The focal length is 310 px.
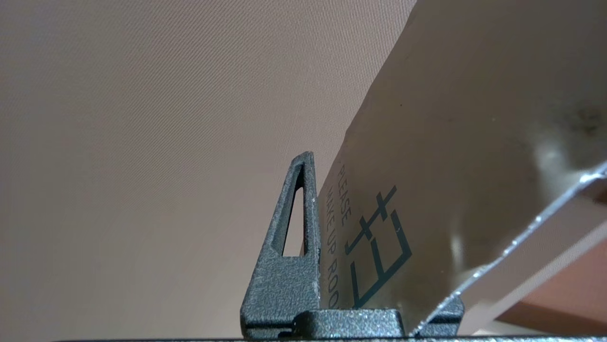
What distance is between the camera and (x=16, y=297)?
0.43m

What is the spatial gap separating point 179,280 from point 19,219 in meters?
0.18

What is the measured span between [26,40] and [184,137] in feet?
0.39

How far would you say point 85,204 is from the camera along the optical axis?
12.12 inches

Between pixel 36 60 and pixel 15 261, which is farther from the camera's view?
pixel 15 261

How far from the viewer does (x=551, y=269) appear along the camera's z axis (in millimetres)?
318

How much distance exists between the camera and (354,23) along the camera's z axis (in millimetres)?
190

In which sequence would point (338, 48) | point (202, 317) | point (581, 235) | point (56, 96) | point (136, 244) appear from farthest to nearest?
point (202, 317) > point (136, 244) > point (581, 235) > point (56, 96) > point (338, 48)

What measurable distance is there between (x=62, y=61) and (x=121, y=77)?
0.04m

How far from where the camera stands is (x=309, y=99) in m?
0.22

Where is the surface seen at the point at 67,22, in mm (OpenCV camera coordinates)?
(-157, -101, 203)

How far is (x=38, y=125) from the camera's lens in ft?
0.84

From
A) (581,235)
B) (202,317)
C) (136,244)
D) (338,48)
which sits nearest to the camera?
(338,48)

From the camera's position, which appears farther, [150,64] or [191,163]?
[191,163]

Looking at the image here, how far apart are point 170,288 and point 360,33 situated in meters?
0.37

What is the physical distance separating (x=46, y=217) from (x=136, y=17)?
0.25 m

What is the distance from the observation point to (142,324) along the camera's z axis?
0.46 meters

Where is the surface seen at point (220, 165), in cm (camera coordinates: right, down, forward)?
(-7.2, -0.9, 26.5)

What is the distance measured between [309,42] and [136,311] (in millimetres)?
438

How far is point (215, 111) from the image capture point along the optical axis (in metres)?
0.23

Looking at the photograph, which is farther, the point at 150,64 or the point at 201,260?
the point at 201,260

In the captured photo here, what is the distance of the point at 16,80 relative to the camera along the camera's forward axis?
23.1cm

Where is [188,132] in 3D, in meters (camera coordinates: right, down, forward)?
(-0.093, -0.034, 0.248)
